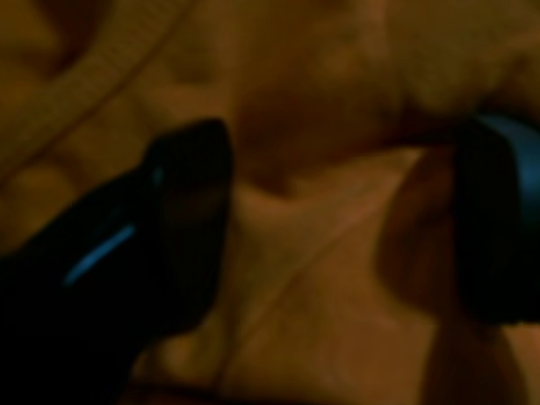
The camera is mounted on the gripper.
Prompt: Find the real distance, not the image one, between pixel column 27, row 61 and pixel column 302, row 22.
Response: 6.0 centimetres

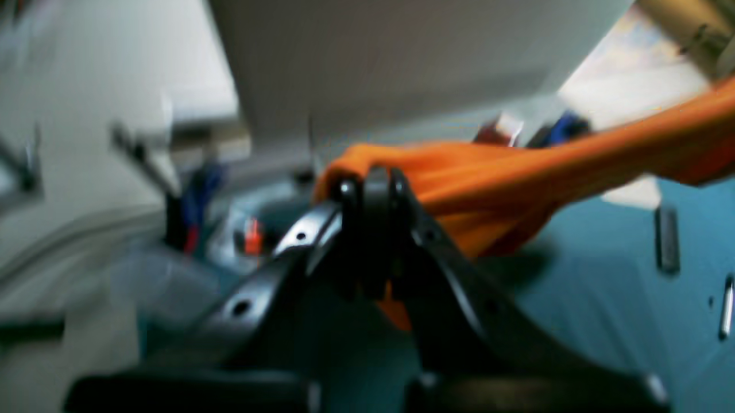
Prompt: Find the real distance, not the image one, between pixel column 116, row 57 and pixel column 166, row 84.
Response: 13.5 centimetres

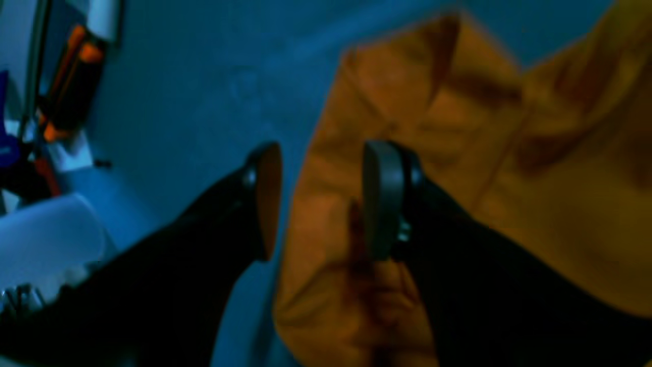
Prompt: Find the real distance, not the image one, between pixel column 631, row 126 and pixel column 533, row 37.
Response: 4.4 centimetres

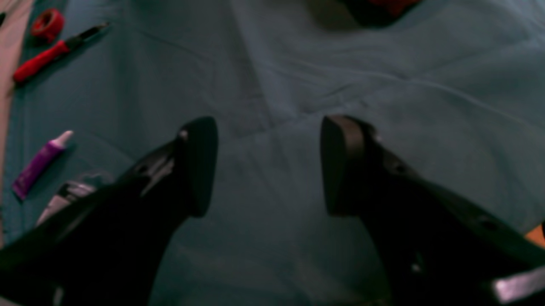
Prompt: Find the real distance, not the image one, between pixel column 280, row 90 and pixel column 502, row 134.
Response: 20.7 centimetres

